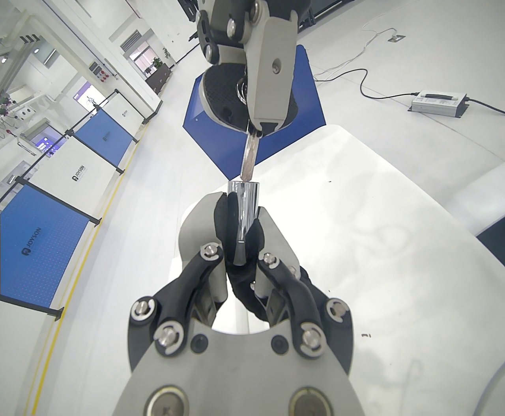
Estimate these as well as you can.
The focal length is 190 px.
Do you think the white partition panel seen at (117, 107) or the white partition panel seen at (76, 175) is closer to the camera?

The white partition panel seen at (76, 175)

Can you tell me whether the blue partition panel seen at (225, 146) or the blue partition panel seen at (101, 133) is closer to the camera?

The blue partition panel seen at (225, 146)

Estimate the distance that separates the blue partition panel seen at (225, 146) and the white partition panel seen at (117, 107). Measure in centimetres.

580.3 cm

